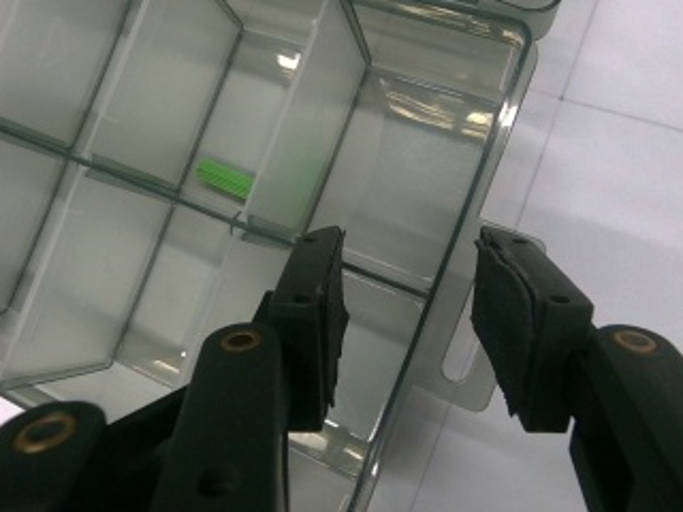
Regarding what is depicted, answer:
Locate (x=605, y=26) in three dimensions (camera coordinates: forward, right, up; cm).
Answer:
(13.3, 7.9, 6.9)

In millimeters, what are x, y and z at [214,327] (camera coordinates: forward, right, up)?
(156, -41, -24)

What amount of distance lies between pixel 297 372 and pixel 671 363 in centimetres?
5.4

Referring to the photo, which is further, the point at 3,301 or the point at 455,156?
the point at 3,301

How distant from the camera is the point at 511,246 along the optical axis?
0.087 meters

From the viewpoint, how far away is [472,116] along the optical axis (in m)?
0.141

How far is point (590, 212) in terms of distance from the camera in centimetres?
13.0

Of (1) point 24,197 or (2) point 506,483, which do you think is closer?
(2) point 506,483

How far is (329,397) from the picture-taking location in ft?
0.269

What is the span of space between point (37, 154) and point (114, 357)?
0.075 meters

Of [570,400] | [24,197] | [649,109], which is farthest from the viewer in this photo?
[24,197]

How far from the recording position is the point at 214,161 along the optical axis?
161mm

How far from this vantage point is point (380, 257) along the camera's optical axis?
0.144m

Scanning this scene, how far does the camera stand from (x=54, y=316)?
134 mm

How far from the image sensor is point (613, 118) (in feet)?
0.429

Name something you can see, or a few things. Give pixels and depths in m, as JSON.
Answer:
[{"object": "thin wall", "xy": [477, 203], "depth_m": 0.088}]

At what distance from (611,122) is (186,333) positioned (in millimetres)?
149

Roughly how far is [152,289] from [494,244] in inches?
4.75
